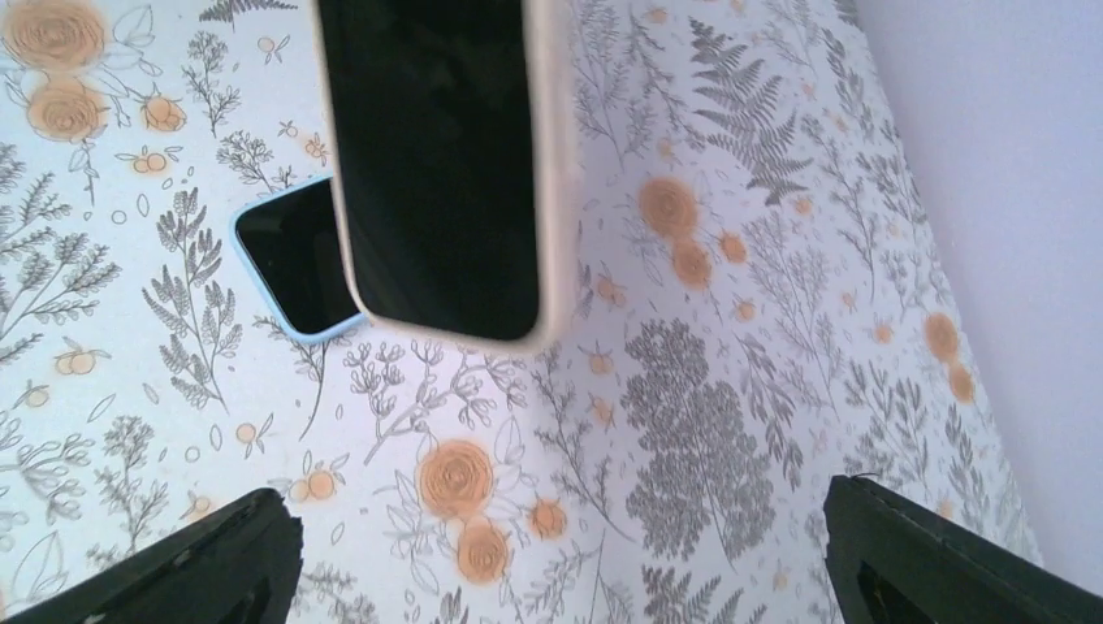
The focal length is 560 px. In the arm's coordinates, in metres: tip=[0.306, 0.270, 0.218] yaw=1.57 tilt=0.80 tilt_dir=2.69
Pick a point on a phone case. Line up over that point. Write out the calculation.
Phone case: at (308, 338)
Going straight down, the gripper lands at: (404, 482)
Gap right in the image ≈ -0.050 m
Gap up in the image ≈ 0.068 m
Image right, in the arm's axes = (cos(yaw), sin(yaw)) = (cos(1.57), sin(1.57)) = (0.001, 1.000)
Image up, in the arm's axes = (-sin(yaw), cos(yaw)) = (-1.000, 0.001)
Move = gap right × image right + gap up × image up = -0.050 × (0.001, 1.000) + 0.068 × (-1.000, 0.001) = (-0.068, -0.050) m
Goal = tip + move = (0.306, 0.270) + (-0.068, -0.050) = (0.238, 0.220) m
Distance to move = √((-0.068)² + (-0.050)²) = 0.084 m
Lined up before the move (within 0.02 m)? 0.084 ≥ 0.02, so no
